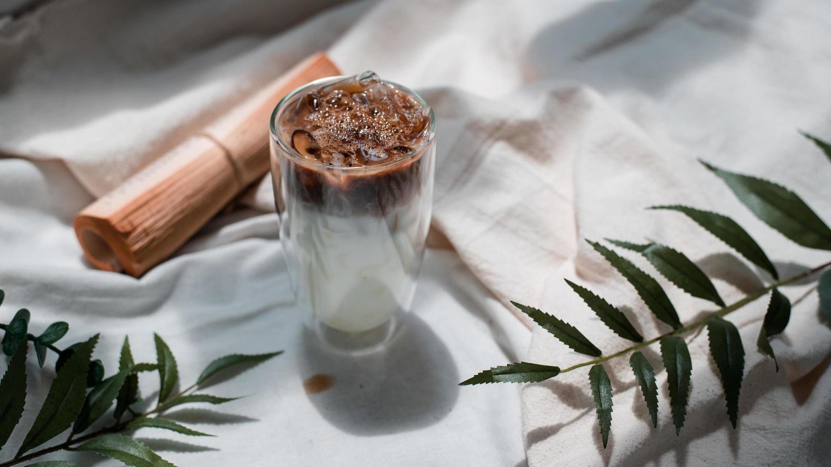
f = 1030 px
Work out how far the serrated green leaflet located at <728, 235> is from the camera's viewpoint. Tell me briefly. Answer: 21.7 inches, roughly.
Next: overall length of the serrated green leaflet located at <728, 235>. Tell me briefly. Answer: Looks like 3.0 inches.
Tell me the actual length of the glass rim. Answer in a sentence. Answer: It's about 3.1 inches long.
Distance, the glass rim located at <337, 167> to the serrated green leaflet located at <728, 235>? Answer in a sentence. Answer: That's roughly 8.7 inches.
